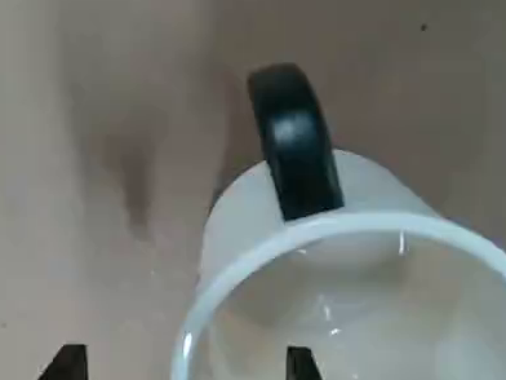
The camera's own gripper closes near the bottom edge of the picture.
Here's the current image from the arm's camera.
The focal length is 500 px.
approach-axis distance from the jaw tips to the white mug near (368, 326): 55 mm
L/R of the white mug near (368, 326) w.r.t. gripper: Right
